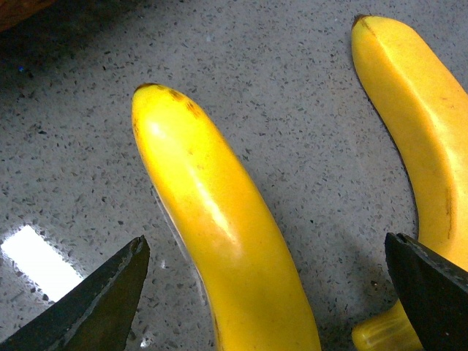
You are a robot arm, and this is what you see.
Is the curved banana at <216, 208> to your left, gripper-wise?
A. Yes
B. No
A. Yes
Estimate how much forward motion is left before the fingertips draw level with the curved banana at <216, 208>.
0.013 meters
